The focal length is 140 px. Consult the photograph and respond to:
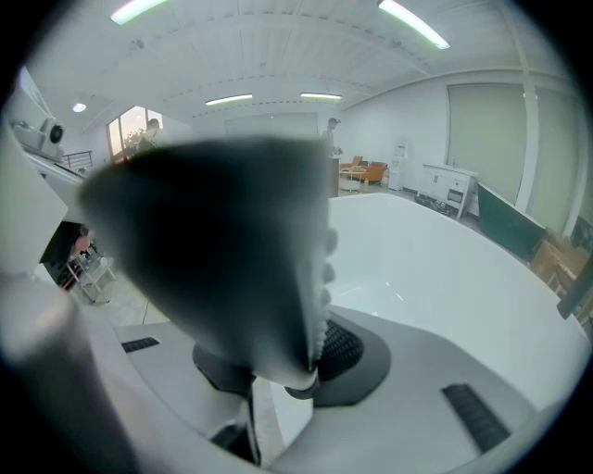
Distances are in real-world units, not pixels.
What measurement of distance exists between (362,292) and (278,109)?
5.915 metres

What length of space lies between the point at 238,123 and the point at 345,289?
5.840m

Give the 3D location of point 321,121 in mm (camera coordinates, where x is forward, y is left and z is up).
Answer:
(4443, -958, 4344)

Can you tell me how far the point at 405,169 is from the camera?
9.143 feet

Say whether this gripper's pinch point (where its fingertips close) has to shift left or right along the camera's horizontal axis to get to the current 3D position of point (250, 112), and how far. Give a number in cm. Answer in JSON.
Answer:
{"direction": "left", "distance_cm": 161.0}

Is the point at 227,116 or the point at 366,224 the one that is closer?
the point at 366,224

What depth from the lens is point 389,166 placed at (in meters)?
3.210

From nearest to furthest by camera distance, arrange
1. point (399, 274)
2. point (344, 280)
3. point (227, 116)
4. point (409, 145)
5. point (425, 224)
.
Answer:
point (425, 224), point (399, 274), point (344, 280), point (409, 145), point (227, 116)

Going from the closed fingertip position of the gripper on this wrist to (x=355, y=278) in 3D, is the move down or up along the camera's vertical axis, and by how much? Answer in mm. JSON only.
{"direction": "down", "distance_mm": 199}

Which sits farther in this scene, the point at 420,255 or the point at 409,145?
the point at 409,145

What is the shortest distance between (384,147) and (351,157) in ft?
4.974

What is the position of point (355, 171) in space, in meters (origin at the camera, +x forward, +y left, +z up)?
(2.824, -1.296, 1.418)

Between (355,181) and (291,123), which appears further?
(291,123)

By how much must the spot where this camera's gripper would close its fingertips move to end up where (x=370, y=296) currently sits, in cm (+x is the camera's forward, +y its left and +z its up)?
(56.9, -40.4, -27.9)

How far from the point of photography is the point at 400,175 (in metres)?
2.843

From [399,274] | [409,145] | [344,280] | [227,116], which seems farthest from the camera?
[227,116]

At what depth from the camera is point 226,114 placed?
368.3 cm

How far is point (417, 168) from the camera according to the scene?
2467 millimetres

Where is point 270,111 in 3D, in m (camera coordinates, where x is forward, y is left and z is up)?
(3.975, 0.946, 4.406)

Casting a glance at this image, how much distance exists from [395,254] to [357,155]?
16.091 ft

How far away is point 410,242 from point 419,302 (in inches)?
11.33

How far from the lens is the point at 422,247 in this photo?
50.7 centimetres

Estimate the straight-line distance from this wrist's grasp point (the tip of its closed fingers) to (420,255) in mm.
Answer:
705

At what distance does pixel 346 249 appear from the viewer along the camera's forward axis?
72.5 cm

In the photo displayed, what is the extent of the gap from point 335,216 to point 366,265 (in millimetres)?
359

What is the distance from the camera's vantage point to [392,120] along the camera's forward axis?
102.03 inches

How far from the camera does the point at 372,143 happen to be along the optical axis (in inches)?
138.93
